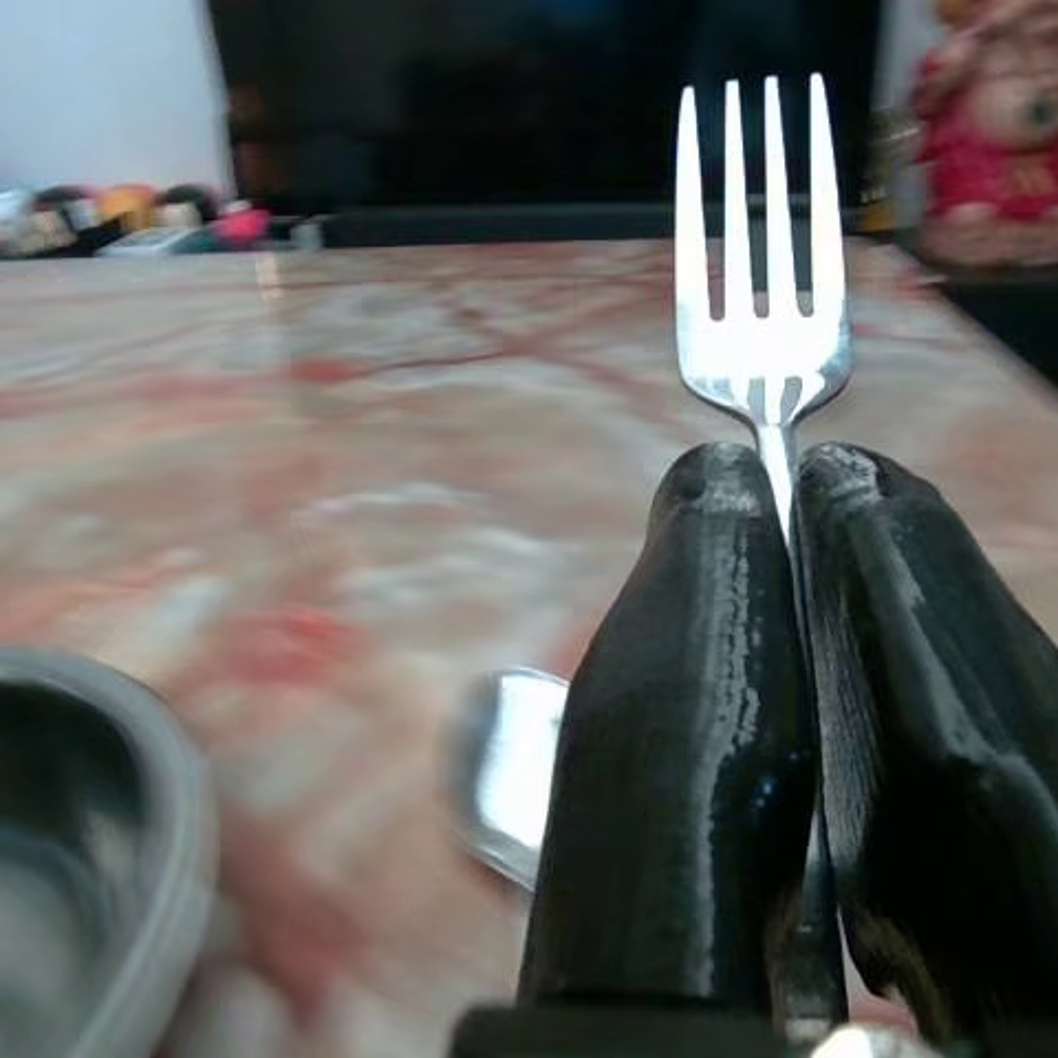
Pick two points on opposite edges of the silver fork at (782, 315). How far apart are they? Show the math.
True size ≈ 2.4 cm
Endpoints: (678, 325), (844, 310)
Size in pixels = √((844 − 678)² + (325 − 310)²) = 167 px
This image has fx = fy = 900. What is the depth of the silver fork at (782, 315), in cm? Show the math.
Depth = focal length × true size / size in pixels = 900 × 2.4 / 167 = 12.9 cm
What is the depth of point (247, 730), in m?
0.250
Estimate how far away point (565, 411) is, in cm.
45.4
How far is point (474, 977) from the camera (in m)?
0.183
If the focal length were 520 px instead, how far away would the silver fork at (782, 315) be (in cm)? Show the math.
Depth = focal length × true size / size in pixels = 520 × 2.4 / 167 = 7.5 cm
